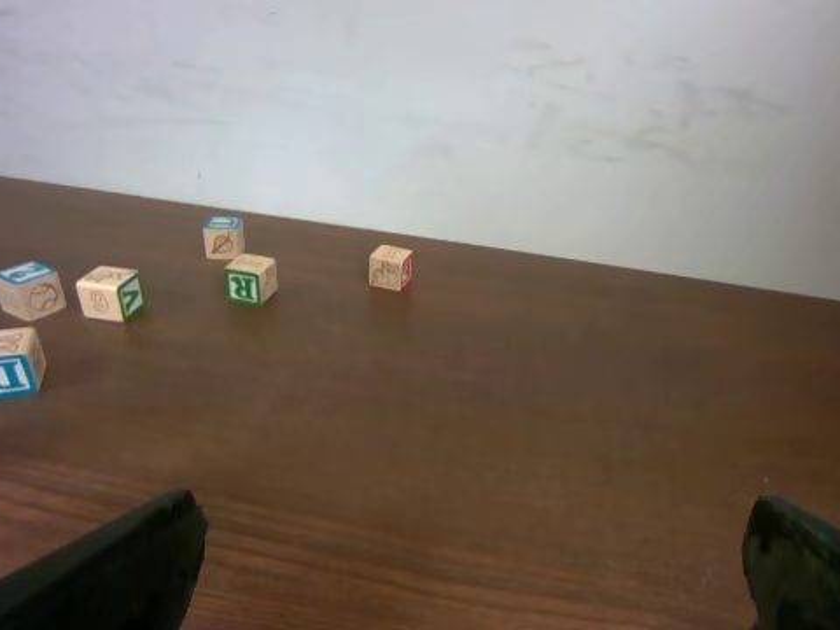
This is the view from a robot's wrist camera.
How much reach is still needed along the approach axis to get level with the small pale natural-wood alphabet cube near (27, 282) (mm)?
300 mm
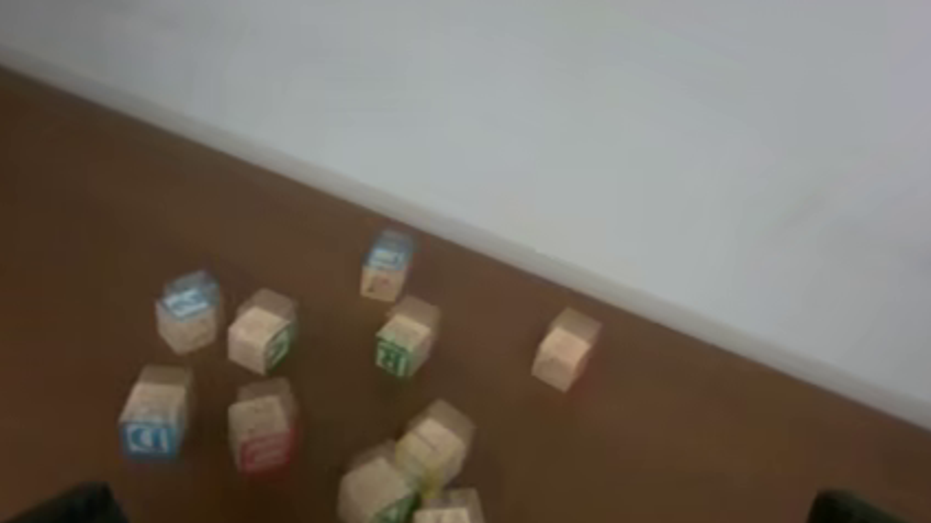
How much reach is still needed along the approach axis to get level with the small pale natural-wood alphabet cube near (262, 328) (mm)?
353 mm
